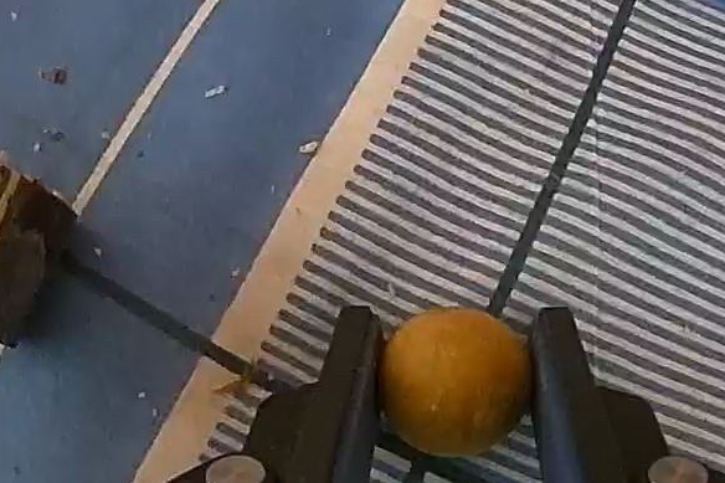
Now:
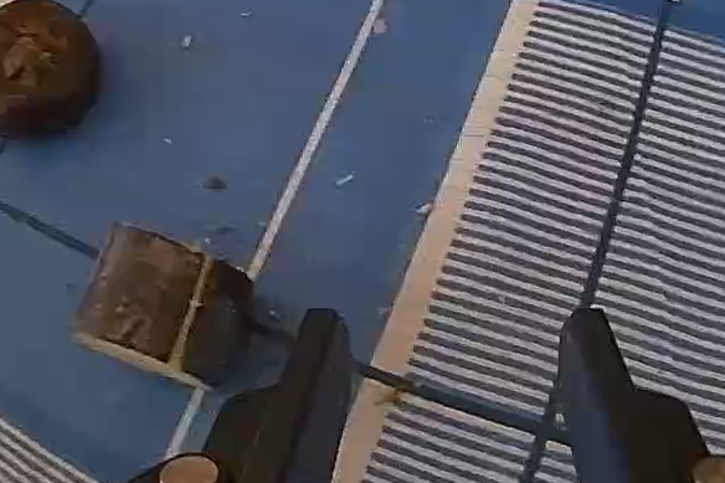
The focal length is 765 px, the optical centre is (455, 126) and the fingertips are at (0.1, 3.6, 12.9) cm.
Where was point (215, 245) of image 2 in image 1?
[40, 155]
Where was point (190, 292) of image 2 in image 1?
out of view
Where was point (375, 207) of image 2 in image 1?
[248, 134]
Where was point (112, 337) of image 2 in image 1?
out of view
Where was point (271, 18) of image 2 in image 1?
out of view
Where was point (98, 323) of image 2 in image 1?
out of view
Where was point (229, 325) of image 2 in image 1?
[34, 267]
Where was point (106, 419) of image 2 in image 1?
out of view
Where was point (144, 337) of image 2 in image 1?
out of view
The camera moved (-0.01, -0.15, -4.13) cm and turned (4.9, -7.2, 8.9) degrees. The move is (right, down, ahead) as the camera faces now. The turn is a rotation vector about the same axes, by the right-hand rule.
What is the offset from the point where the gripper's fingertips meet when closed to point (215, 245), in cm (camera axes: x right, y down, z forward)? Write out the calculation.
Same point in image 1: (40, 155)
Lens distortion: too large to triangulate
Depth by eye: about 18.0 cm
Right of the camera: about -5.9 cm
Down from the camera: about 2.9 cm
Offset = (right, down, depth) - fingertips = (-5.9, 2.9, 18.0) - (0.1, 3.6, 12.9) = (-6.0, -0.7, 5.1) cm
If I closed now, would that point be between the fingertips? no
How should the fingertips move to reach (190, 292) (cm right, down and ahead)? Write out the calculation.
Same point in image 1: out of view, so can't triangulate
Depth by eye: about 14.4 cm
Right of the camera: about -5.3 cm
Down from the camera: about 3.3 cm
Offset = (right, down, depth) - fingertips = (-5.3, 3.3, 14.4) - (0.1, 3.6, 12.9) = (-5.4, -0.3, 1.5) cm
If I closed now, would that point be between the fingertips? no
